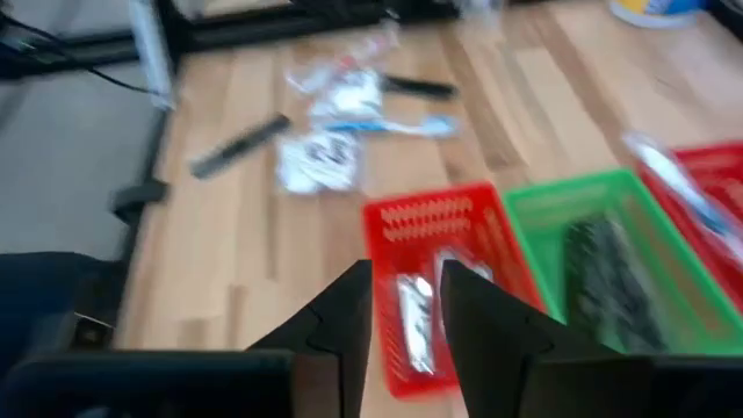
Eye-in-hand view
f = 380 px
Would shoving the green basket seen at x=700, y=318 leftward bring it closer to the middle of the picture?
Yes

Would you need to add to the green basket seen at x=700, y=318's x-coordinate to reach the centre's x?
No

